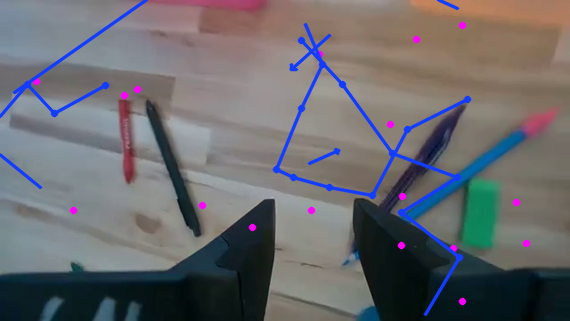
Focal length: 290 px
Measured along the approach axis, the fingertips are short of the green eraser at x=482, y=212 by 0.088 m.
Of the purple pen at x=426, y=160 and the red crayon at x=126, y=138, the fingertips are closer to the purple pen.
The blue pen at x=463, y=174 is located 0.159 m from the end effector's fingertips.
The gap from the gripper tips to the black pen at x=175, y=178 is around 0.216 m.
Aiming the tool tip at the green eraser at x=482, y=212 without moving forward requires 0.130 m to the right and 0.054 m down.
